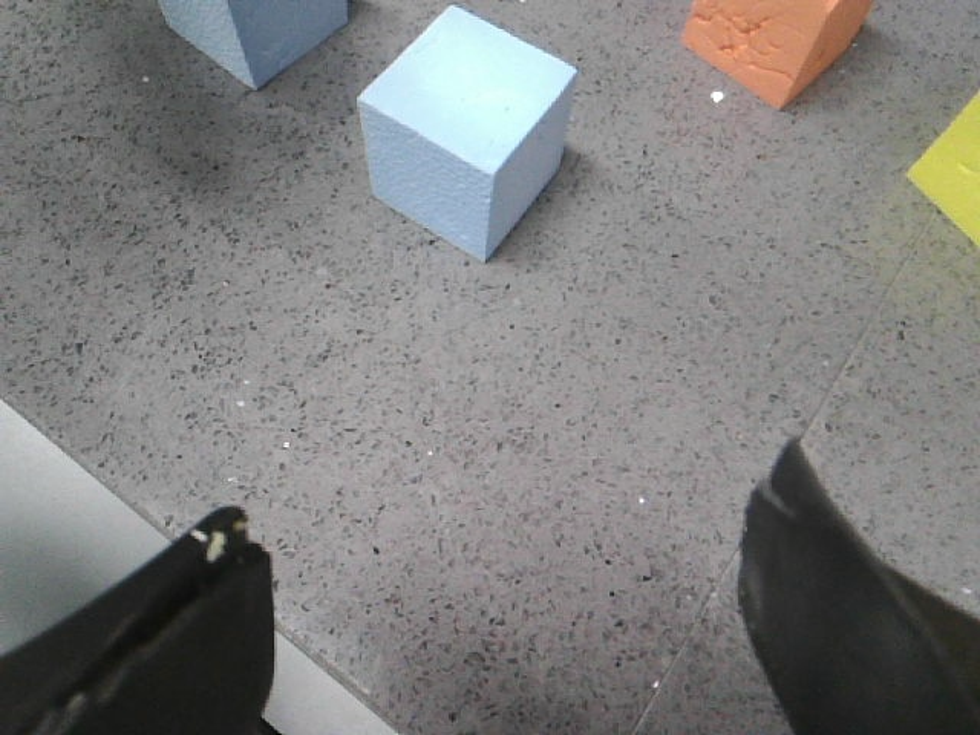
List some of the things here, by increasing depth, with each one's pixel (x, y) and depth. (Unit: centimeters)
- light blue cube: [466, 127], 26.6 cm
- yellow block: [948, 172], 32.4 cm
- orange block: [774, 48], 33.5 cm

